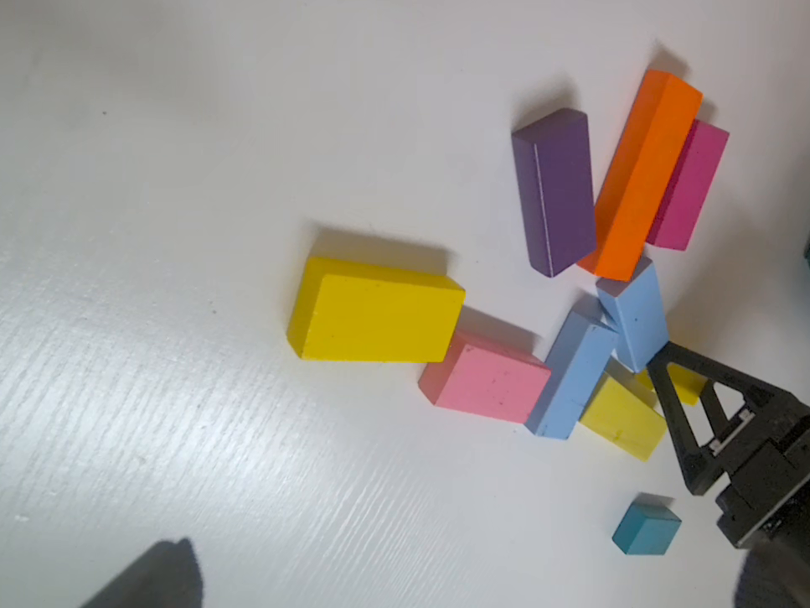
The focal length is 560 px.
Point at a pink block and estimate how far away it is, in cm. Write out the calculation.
Position in the image: (490, 379)
Opposite edges: (473, 413), (496, 342)
Span in the image = √((496 - 473)² + (413 - 342)²) = 75 px
Real span ≈ 3.2 cm
Distance from the camera = focal length × real span / span in the image = 560 × 3.2 / 75 = 23.9 cm
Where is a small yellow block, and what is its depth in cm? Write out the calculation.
Position in the image: (367, 313)
Opposite edges: (369, 361), (383, 268)
Span in the image = √((383 - 369)² + (361 - 268)²) = 94 px
Real span ≈ 3.2 cm
Distance from the camera = focal length × real span / span in the image = 560 × 3.2 / 94 = 19.1 cm
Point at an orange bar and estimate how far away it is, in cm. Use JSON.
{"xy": [663, 114], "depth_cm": 24.7}
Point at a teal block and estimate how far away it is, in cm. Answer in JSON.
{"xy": [647, 530], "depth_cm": 39.1}
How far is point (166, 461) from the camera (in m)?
0.18
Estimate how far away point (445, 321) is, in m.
0.21
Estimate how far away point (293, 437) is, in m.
0.21
